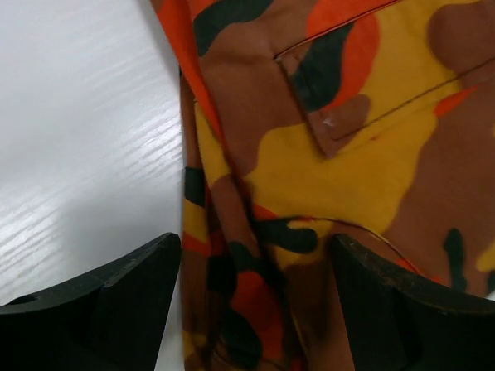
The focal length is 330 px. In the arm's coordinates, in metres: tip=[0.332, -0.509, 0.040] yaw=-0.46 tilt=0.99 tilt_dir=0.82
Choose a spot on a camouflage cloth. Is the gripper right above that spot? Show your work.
Camouflage cloth: pixel (369, 120)
Going straight down, the gripper lands at: (254, 238)
Offset right in the picture ~ 0.053 m
Offset up in the picture ~ 0.057 m
Picture right, in the arm's axes = (cos(yaw), sin(yaw)) = (cos(-0.46), sin(-0.46)) = (0.896, -0.444)
Picture up, in the arm's axes = (-sin(yaw), cos(yaw)) = (0.444, 0.896)
Move = offset right * picture right + offset up * picture up = 0.053 * (0.896, -0.444) + 0.057 * (0.444, 0.896) = (0.073, 0.028) m
Target = tip + move = (0.332, -0.509) + (0.073, 0.028) = (0.405, -0.481) m
Distance to move = sqrt(0.073**2 + 0.028**2) = 0.078 m
Lined up (within 0.02 m)? 0.078 >= 0.02, so no
